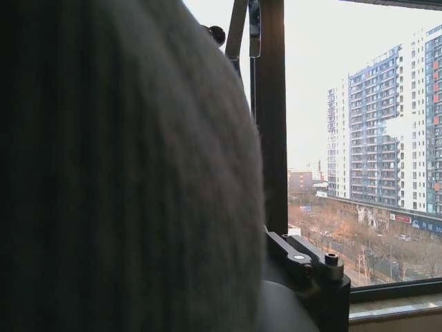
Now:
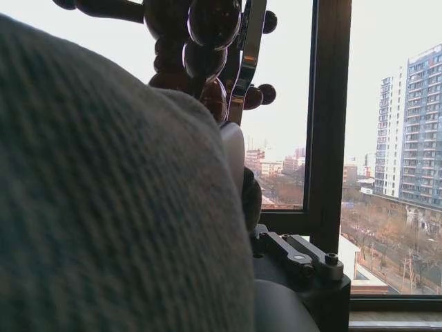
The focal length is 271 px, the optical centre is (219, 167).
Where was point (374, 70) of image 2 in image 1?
[319, 82]
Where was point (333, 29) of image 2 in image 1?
[280, 44]
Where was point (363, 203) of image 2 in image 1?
[319, 206]
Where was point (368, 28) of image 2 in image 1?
[311, 44]
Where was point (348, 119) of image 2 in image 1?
[299, 127]
